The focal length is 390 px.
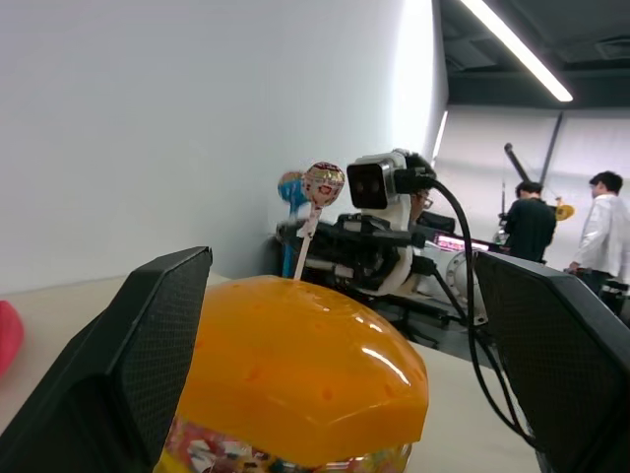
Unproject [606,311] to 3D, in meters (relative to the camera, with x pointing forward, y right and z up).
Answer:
(0.066, 0.050, -0.013)

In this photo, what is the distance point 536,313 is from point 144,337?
0.072 metres

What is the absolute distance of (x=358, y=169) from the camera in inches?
12.27

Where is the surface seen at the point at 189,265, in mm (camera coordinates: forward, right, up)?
(88, -28, -6)

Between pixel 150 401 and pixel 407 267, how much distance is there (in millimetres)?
257

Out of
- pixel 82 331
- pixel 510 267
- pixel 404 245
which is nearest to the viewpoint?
pixel 82 331

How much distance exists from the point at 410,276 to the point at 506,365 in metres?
0.243

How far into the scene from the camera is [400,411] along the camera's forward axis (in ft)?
0.516

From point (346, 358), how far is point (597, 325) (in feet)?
0.354

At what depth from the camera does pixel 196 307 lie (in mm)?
93

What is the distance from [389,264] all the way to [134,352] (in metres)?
0.255

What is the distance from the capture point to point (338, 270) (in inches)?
12.36

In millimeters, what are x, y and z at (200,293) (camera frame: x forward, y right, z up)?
(96, -28, -14)

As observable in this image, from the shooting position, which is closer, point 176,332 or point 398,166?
point 176,332

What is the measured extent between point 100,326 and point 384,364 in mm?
130

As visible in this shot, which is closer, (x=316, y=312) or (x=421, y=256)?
(x=316, y=312)

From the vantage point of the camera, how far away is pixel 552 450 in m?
0.071

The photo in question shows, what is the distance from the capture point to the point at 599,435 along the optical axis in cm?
6.1

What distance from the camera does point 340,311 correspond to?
191 millimetres

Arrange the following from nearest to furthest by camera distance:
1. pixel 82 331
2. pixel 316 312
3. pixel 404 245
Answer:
pixel 82 331 < pixel 316 312 < pixel 404 245

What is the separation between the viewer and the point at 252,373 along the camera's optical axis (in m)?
0.144

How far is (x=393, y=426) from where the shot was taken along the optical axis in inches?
6.13

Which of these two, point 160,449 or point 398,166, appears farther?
point 398,166
